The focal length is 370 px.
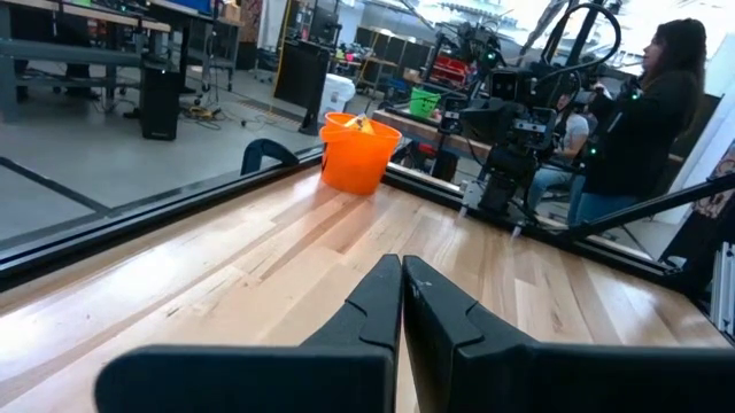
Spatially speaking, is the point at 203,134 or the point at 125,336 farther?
the point at 203,134

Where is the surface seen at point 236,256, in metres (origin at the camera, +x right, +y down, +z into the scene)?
(-0.146, 0.051, 0.405)

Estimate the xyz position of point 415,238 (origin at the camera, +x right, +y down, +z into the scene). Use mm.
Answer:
(70, 44, 575)

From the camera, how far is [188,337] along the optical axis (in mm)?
290

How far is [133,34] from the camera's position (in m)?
3.315

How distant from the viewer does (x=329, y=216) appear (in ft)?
1.856

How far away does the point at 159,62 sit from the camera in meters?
3.088

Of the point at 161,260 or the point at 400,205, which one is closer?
the point at 161,260

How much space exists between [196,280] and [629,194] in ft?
6.702

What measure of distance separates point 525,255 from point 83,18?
147.59 inches

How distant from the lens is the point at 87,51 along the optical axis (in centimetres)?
292.5

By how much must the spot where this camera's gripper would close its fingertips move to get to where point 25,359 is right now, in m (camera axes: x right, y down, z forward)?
(-0.233, 0.078, 0.130)

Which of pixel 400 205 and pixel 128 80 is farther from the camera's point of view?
pixel 128 80

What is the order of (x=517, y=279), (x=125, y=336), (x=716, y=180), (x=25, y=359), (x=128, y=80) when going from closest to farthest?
(x=25, y=359), (x=125, y=336), (x=517, y=279), (x=716, y=180), (x=128, y=80)

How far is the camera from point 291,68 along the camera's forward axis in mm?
4900

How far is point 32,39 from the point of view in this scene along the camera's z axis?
2.697 metres

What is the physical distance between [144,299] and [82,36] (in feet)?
12.084

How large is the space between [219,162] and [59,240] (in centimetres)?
288.5

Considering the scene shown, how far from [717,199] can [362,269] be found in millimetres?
624

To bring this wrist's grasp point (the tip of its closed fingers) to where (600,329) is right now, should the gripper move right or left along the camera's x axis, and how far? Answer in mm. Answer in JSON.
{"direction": "right", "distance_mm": 285}

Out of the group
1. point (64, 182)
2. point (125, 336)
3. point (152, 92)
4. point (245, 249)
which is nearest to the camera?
point (125, 336)

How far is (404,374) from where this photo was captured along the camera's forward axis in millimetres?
315

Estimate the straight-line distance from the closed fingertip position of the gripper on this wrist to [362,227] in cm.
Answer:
45.1

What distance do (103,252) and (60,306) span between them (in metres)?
0.077

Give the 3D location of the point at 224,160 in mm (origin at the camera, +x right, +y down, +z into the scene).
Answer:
(-1213, -414, 3097)

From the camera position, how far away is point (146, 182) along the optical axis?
2386 mm

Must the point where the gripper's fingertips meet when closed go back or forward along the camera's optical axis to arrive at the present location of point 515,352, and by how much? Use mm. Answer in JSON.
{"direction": "back", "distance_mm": 68}
